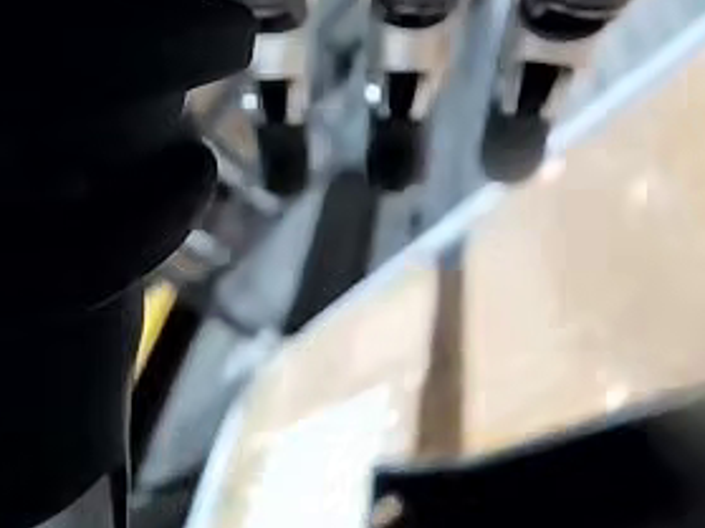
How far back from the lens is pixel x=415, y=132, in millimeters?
160 mm
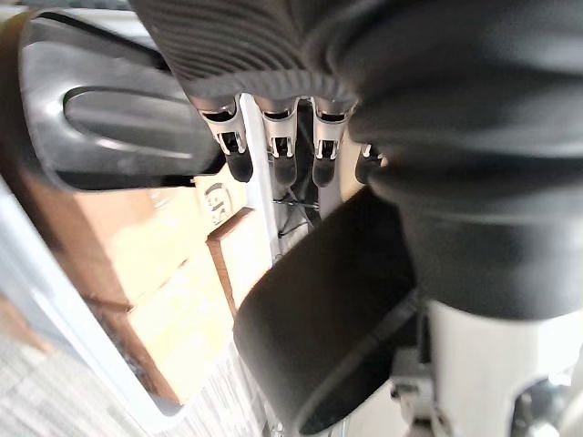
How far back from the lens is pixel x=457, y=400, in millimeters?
70 mm
